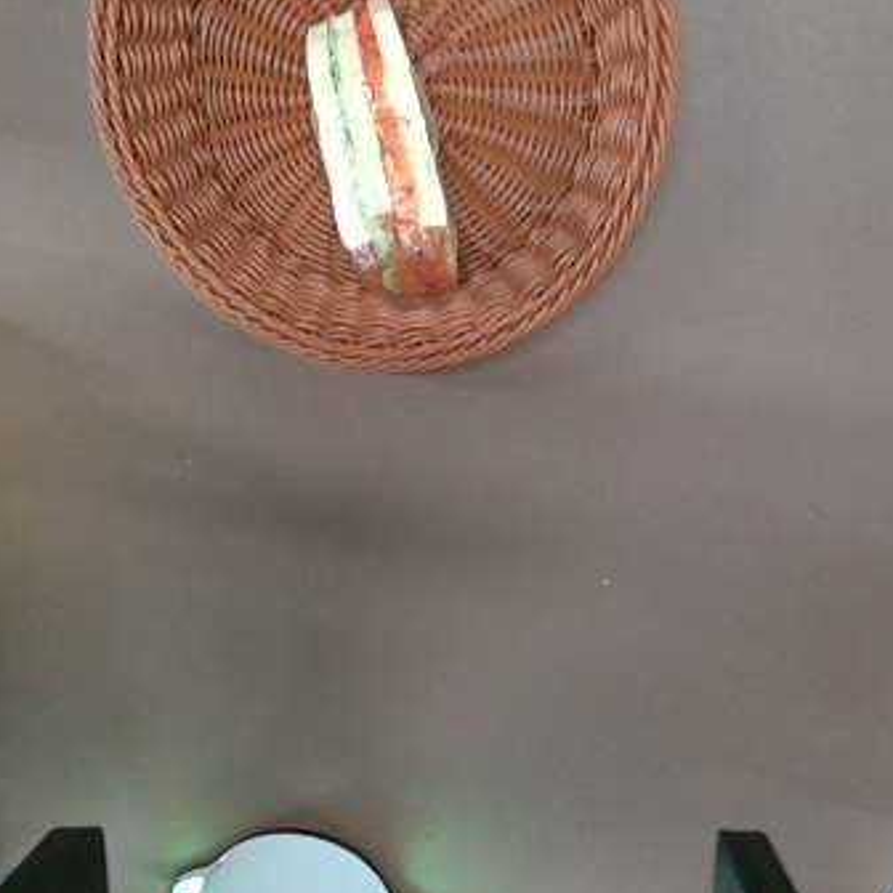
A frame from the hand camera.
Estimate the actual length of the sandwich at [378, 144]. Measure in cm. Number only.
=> 14.2
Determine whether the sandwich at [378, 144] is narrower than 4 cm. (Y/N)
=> N
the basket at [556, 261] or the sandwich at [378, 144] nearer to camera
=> sandwich
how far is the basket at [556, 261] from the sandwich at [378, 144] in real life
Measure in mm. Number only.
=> 122
